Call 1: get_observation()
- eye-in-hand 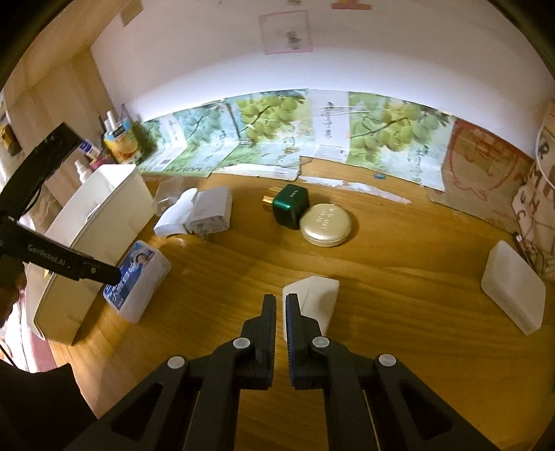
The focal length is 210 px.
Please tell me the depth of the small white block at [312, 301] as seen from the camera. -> 6.3 inches.
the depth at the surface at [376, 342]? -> 6.0 inches.
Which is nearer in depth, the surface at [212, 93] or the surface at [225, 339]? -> The surface at [225, 339].
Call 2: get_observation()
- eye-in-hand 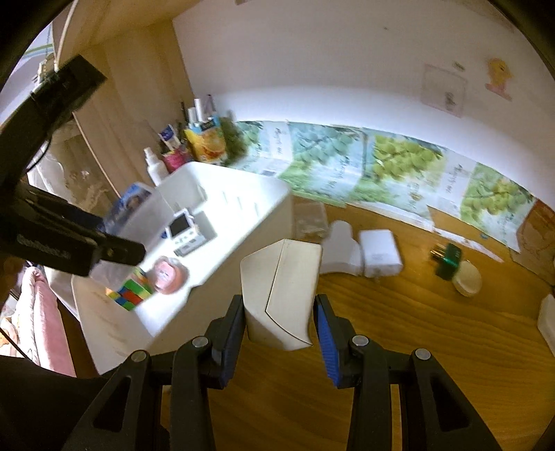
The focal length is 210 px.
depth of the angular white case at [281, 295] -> 4.2 inches.
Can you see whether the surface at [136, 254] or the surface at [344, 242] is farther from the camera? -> The surface at [344, 242].
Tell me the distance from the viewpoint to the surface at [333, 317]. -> 3.6 inches.
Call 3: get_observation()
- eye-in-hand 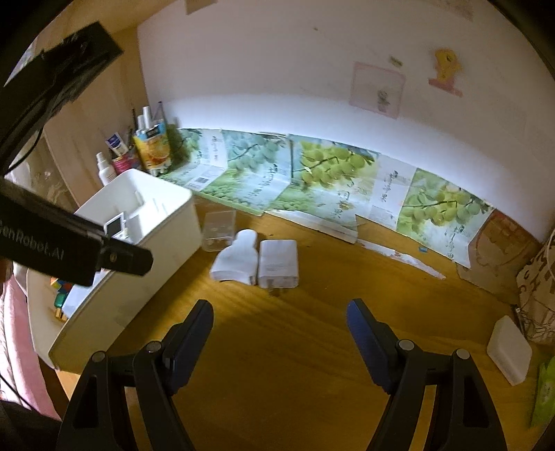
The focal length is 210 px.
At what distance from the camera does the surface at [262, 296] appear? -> 9.8 inches.
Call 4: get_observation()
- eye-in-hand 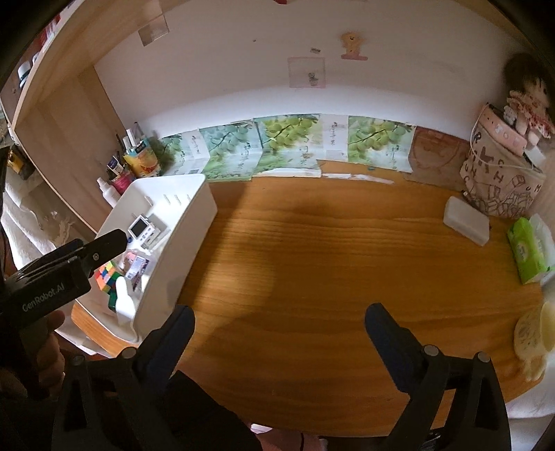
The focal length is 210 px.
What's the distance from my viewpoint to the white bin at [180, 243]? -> 12.3 inches.
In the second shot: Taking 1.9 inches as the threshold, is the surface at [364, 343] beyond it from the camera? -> Yes.
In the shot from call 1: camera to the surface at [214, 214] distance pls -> 9.2 inches.
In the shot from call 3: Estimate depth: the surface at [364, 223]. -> 12.7 inches.
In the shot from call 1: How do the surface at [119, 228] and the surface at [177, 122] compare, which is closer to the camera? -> The surface at [119, 228].
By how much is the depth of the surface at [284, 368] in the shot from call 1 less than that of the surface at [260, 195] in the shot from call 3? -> 8.7 inches.
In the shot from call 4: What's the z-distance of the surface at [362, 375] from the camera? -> 8.9 inches.
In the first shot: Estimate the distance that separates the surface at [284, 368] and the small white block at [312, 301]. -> 2.4 inches.
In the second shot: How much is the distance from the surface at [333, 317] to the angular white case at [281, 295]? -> 1.1 inches.
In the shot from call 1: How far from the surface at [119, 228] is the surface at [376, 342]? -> 13.3 inches.
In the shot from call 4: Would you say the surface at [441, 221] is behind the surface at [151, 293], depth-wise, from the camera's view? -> Yes.
